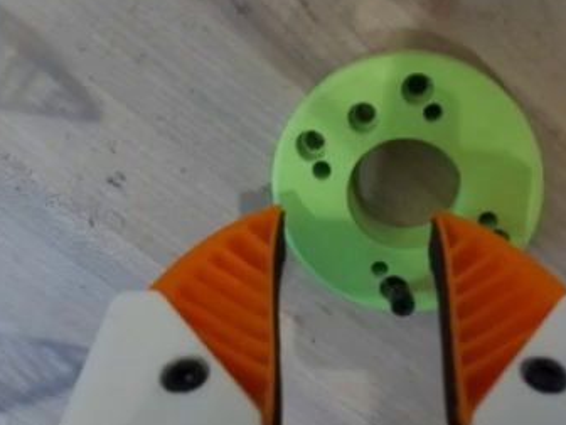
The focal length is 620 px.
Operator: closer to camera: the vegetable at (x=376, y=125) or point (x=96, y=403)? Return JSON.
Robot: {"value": "point (x=96, y=403)"}
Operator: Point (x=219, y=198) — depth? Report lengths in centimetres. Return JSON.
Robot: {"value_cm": 23.7}
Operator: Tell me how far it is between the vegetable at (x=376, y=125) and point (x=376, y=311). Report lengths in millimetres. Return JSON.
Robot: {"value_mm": 81}
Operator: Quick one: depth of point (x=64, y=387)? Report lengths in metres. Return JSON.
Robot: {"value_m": 0.286}
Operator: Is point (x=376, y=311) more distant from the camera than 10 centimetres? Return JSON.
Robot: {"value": true}
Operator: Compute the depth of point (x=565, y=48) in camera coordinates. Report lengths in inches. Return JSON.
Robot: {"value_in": 7.6}
